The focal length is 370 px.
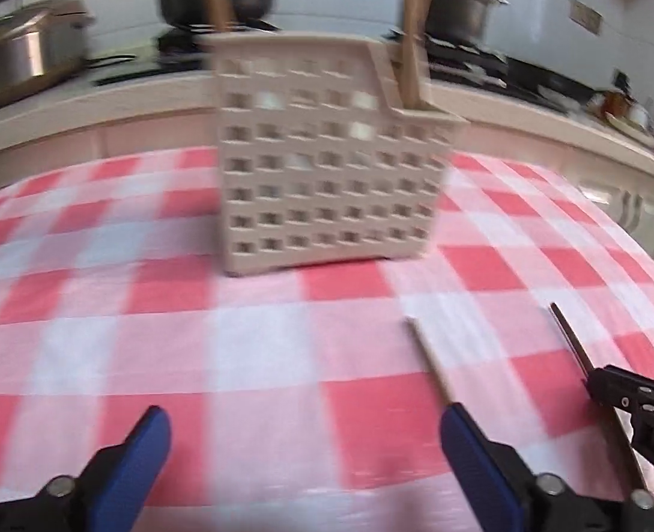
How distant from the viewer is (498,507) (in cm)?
6.7

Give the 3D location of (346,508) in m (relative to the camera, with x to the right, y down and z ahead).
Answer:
(0.009, 0.097, 0.126)

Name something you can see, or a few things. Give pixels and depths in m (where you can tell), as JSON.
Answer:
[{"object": "checked tablecloth", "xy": [248, 348], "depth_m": 0.190}, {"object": "steel pot", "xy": [452, 0]}, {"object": "rice cooker", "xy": [26, 51]}, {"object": "beige perforated utensil caddy", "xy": [326, 156], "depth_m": 0.203}]

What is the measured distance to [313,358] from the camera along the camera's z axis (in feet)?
0.618

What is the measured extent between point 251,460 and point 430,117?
201 mm

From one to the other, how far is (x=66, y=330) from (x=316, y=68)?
20.7 cm

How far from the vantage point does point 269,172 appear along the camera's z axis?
0.198 metres

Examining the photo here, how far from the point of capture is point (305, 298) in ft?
0.739

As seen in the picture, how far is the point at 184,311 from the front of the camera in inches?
8.18

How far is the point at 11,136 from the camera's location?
33.5cm

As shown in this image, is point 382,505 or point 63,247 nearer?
point 382,505

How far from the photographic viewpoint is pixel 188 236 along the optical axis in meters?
0.273

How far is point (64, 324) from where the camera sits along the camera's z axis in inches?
7.46

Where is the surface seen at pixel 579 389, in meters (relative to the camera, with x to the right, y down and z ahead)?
(0.158, 0.070, 0.181)

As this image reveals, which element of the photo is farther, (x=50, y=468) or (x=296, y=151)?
(x=296, y=151)

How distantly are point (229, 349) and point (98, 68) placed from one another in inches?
32.88

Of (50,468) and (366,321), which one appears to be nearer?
(50,468)

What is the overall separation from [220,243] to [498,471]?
0.237 metres
